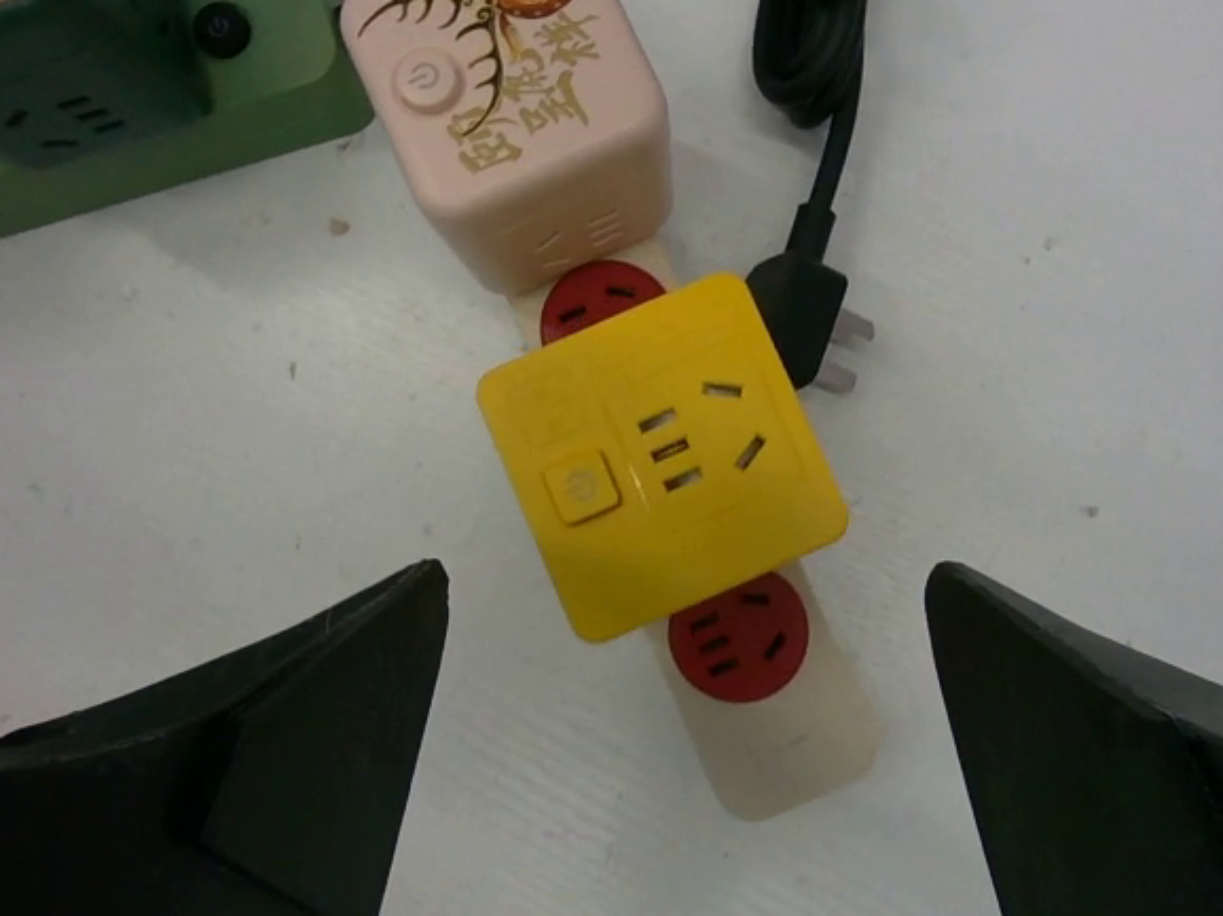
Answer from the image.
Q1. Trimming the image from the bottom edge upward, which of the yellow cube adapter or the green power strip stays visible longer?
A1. the green power strip

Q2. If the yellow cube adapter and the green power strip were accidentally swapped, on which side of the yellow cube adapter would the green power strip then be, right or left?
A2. right

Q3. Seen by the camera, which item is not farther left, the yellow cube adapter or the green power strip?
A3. the yellow cube adapter

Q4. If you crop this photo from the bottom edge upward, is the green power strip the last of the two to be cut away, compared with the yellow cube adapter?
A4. yes

